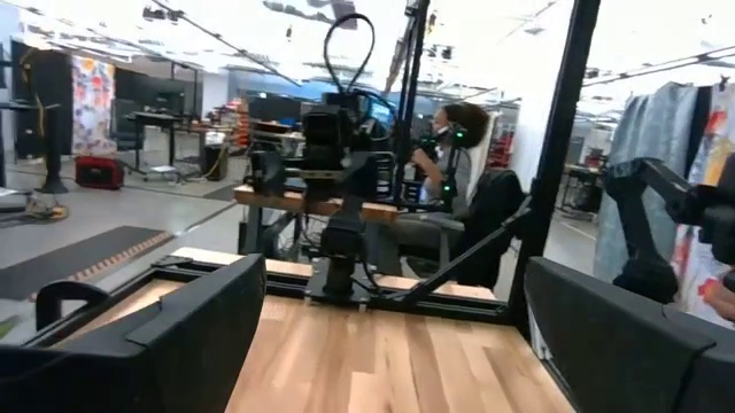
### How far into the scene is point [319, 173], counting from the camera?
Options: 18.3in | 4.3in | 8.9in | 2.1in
18.3in

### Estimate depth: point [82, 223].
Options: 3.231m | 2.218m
3.231m

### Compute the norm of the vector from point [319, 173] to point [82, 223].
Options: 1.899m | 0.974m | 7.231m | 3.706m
3.706m

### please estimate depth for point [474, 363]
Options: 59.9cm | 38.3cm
59.9cm

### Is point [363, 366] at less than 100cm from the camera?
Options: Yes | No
Yes

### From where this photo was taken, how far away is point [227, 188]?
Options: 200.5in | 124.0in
200.5in

